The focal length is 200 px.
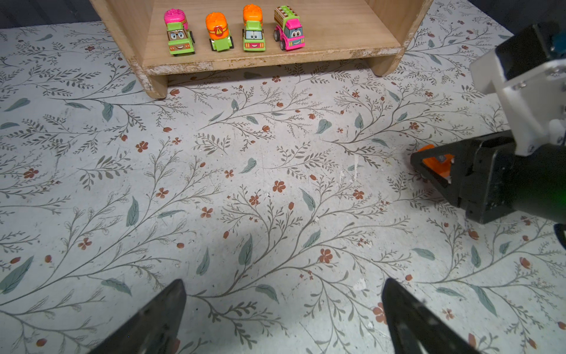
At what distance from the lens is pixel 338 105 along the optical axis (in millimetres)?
336

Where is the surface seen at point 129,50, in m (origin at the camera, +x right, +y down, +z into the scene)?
(-0.181, -0.139, 0.235)

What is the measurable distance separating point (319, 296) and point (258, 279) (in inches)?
2.61

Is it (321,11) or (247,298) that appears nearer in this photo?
(247,298)

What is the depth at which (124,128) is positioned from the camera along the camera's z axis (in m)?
0.288

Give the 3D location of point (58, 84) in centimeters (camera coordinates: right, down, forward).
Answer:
(-36.2, -13.8, 31.9)

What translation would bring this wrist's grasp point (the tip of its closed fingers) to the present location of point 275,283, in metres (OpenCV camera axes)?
(-0.008, 0.053, 0.115)

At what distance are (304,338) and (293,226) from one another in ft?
0.331

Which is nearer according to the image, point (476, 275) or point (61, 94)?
point (476, 275)

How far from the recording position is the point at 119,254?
0.698 ft

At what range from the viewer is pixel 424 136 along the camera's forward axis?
1.030 feet

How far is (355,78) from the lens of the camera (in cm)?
37.0

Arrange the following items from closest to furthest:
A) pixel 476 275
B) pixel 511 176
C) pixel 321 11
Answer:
pixel 511 176 < pixel 476 275 < pixel 321 11

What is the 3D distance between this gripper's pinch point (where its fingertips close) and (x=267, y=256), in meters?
0.131

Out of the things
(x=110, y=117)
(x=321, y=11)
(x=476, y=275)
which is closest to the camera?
(x=476, y=275)

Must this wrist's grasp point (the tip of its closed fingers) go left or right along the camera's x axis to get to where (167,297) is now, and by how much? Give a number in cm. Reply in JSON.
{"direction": "left", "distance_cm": 4.6}

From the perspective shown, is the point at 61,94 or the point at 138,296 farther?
the point at 61,94

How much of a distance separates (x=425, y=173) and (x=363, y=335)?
0.189 m

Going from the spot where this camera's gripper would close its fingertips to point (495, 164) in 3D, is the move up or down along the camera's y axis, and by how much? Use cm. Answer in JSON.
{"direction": "up", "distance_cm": 6.0}

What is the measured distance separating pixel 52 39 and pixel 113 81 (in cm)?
17.8

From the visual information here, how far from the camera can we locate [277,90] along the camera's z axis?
0.344 m

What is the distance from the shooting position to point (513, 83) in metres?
0.160

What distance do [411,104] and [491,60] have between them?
0.183 meters

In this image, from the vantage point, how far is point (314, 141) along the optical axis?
0.978 ft

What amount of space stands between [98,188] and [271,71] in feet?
1.015

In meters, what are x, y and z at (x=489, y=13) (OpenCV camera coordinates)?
(0.569, -0.422, 0.550)

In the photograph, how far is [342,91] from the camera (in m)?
0.351
